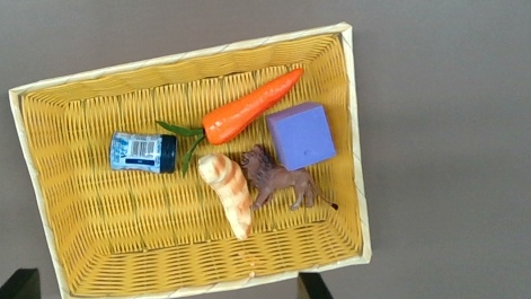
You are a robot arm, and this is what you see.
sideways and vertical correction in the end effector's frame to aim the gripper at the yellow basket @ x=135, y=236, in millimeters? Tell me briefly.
Go 75 millimeters to the left and 141 millimeters down.
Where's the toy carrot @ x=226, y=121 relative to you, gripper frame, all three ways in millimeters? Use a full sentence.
The fingertips will meet the toy carrot @ x=226, y=121 after a gripper-frame move of 43 millimeters to the right, 19 millimeters up and 365 millimeters forward.
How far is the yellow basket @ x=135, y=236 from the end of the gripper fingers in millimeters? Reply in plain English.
Straight-line range from the fingertips to the yellow basket: 440 millimeters.
